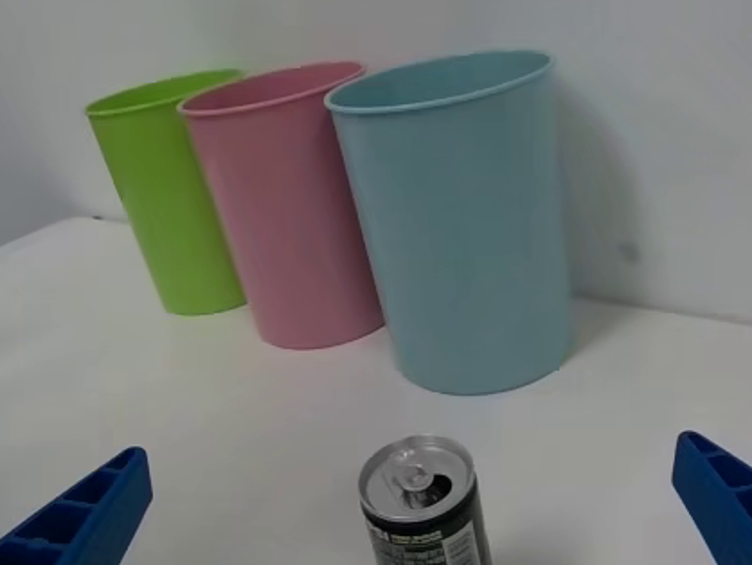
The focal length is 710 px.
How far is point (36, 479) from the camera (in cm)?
52.6
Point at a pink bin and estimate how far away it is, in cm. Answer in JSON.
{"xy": [292, 200], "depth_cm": 56.8}
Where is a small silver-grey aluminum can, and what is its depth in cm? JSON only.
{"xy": [432, 555], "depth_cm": 29.5}
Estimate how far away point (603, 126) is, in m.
0.544
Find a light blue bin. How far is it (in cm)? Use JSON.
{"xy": [461, 215], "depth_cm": 46.3}
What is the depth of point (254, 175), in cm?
56.0
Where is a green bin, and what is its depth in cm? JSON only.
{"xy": [162, 189], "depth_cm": 67.7}
